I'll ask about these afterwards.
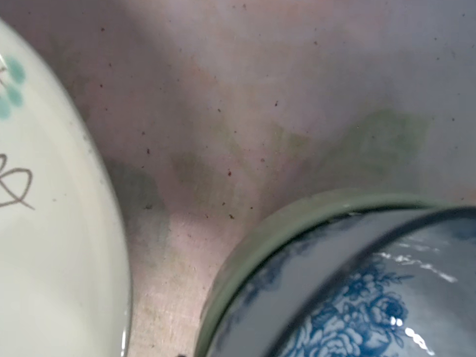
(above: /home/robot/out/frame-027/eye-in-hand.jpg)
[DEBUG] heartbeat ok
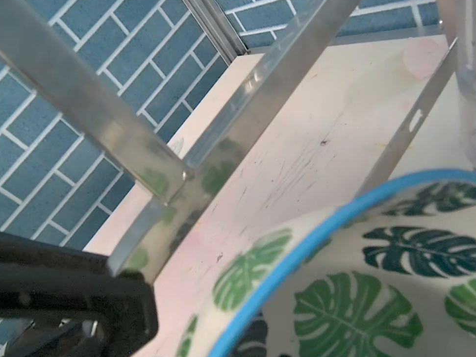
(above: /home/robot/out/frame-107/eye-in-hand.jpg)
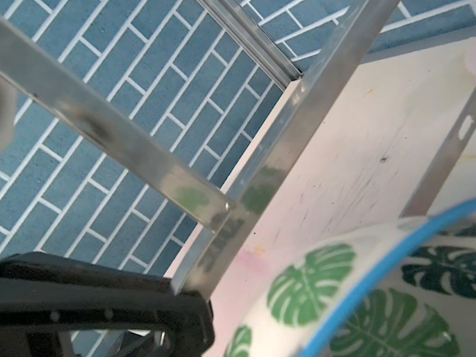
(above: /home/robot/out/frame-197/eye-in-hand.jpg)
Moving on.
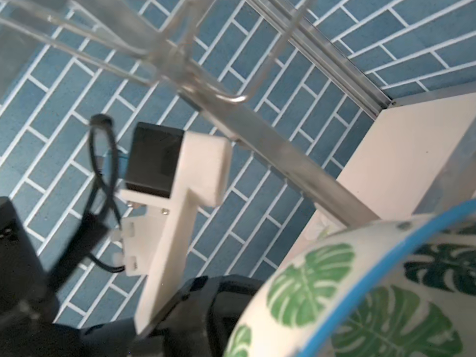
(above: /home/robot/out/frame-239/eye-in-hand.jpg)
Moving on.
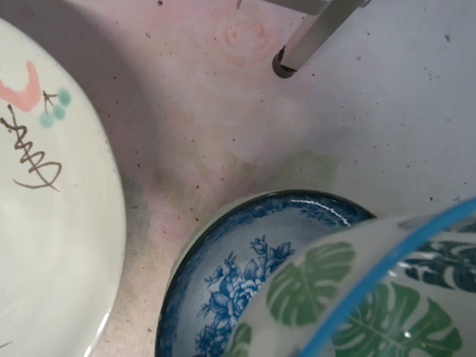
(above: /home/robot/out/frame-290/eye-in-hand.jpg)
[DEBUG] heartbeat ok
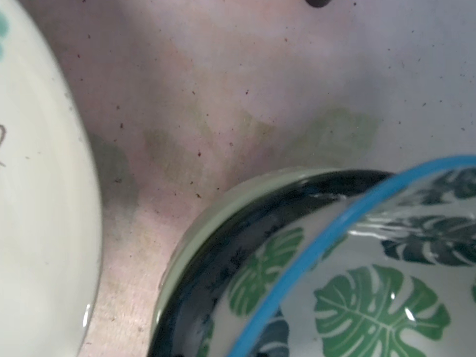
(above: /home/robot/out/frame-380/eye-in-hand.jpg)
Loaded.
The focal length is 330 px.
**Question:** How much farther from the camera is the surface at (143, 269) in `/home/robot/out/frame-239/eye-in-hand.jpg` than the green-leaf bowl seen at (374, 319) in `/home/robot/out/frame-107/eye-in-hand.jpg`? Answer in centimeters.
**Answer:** 4.8

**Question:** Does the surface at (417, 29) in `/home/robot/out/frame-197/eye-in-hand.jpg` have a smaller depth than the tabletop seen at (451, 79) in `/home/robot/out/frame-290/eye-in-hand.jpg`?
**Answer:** no

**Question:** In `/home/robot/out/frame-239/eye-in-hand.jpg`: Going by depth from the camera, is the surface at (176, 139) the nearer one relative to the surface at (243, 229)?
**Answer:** yes

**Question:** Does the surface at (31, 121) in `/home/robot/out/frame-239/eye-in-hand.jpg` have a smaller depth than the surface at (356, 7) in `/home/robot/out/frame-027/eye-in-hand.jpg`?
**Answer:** no

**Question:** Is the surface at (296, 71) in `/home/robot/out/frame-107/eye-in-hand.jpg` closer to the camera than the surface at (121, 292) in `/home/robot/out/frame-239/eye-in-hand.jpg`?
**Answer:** yes

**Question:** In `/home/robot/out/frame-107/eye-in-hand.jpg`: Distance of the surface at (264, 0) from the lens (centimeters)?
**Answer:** 46.8

